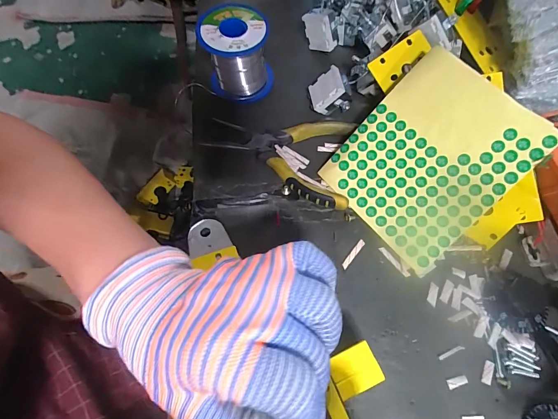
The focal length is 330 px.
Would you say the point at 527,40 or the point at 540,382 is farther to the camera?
the point at 527,40

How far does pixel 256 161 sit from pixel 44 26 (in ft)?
6.319

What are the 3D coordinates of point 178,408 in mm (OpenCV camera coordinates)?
(-47, 94, 160)

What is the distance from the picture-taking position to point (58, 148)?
10.60 inches

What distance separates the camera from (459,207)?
0.848 ft

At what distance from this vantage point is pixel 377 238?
277 mm

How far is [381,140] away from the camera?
0.287 m

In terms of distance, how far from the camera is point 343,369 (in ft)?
0.672

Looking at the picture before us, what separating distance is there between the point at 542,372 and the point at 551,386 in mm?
11

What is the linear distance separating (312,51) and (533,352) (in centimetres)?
36.8

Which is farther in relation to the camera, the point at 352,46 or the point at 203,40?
the point at 352,46

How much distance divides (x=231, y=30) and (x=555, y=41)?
28.4cm

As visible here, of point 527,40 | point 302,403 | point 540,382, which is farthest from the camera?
point 527,40

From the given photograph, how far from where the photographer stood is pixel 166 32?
164.2cm

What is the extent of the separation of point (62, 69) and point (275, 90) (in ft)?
5.353

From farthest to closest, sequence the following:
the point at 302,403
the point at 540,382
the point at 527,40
1. the point at 527,40
2. the point at 540,382
3. the point at 302,403

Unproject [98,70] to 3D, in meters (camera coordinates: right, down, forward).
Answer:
(-0.807, -0.629, 1.563)

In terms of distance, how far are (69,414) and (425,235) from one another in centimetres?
31.4

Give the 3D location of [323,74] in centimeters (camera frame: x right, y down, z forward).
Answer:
(4.6, -13.7, 32.7)

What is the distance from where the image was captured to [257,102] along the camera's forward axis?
355 millimetres

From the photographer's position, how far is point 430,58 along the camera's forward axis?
0.274 m

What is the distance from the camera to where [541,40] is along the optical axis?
0.258 meters

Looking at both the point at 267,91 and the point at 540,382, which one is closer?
the point at 540,382
